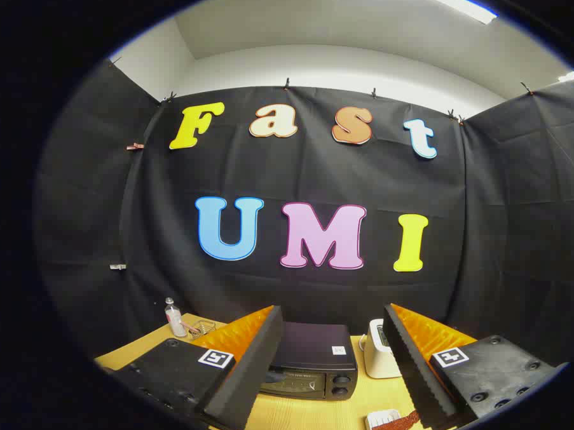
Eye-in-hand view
Which one is less deep in the scene, the black toaster oven @ (311, 361) or pixel (268, 279)? -> black toaster oven @ (311, 361)
Which one is less deep in the scene, pixel (296, 261) or the white slot toaster @ (377, 357)? -> white slot toaster @ (377, 357)
Which one is less deep in the scene, pixel (307, 84) or pixel (449, 267)? -> pixel (449, 267)
Distance of pixel (259, 221) from the lens? (Unit: centimeters) Just the number. -> 87.7
Tell me how far into the scene pixel (407, 139) sits, measured from the camera. (Unit: centimeters) Just the number. -> 87.6
How far from the camera would you say pixel (390, 89) is? (Unit: centimeters) Just the number. -> 95.5
